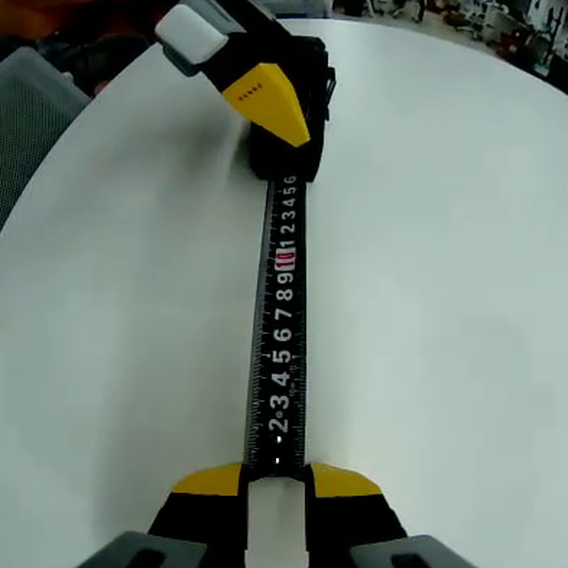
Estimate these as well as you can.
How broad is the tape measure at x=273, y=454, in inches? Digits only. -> 0.9
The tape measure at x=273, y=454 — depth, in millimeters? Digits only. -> 112
